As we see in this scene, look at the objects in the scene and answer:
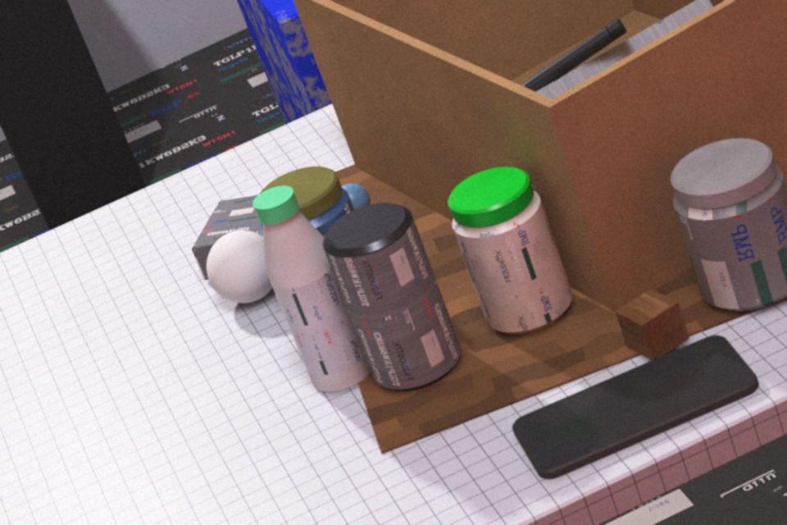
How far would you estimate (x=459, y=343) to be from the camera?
1751 millimetres

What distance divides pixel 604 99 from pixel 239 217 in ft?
1.36

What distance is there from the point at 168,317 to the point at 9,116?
224.9 cm

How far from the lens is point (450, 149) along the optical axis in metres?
1.85

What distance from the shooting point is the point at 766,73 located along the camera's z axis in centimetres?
173.5

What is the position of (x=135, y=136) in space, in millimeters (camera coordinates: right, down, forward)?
(-473, -231, 4490)

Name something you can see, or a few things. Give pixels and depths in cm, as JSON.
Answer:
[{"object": "ball", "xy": [238, 267], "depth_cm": 189.2}, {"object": "can", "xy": [392, 296], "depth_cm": 169.2}]

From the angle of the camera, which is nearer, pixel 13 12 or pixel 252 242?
pixel 252 242

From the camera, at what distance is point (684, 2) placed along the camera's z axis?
2.06 meters

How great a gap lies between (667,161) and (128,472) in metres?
0.45

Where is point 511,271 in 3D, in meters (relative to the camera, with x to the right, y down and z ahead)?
(0.083, 0.006, 1.718)

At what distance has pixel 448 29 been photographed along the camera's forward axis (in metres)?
2.06

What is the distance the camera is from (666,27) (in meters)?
1.92

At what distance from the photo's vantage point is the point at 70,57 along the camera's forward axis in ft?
13.53

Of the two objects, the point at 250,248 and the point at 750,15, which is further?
the point at 250,248

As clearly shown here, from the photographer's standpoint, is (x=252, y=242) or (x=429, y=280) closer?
(x=429, y=280)

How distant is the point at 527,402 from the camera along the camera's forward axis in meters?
1.68

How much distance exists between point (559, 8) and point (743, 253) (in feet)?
1.68
